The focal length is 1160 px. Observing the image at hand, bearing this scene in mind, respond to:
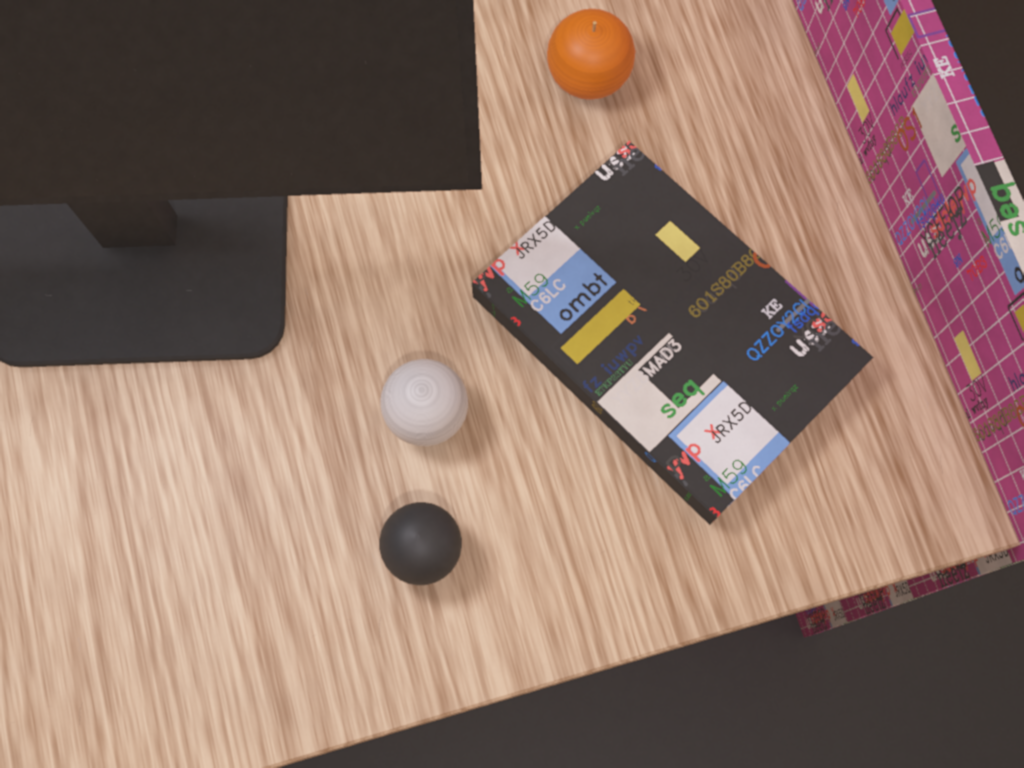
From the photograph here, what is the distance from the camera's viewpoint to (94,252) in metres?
0.878

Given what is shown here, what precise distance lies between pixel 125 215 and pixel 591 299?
339mm

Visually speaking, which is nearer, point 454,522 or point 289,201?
point 454,522

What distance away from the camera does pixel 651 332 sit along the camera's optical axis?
84.1 cm

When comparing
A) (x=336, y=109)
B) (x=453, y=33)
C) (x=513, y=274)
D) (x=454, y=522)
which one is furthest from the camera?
(x=513, y=274)

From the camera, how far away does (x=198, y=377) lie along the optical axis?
86.0cm

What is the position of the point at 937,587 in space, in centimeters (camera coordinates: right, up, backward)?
(36.4, -17.4, -99.3)

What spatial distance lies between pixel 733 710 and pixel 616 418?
0.730m

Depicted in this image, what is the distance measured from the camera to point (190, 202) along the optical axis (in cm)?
89.1

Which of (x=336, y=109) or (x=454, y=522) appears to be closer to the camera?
(x=336, y=109)

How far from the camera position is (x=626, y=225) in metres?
0.866

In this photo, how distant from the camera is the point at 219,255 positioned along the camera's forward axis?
2.881ft

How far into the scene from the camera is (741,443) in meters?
0.816

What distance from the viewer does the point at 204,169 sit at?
2.451ft

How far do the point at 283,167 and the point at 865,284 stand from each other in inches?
17.39

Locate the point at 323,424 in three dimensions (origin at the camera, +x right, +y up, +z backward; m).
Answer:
(-0.138, -0.030, -0.850)

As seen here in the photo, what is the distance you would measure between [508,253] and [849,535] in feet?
1.045

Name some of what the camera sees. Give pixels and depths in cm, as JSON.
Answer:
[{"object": "ball", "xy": [420, 543], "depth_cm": 76.7}]
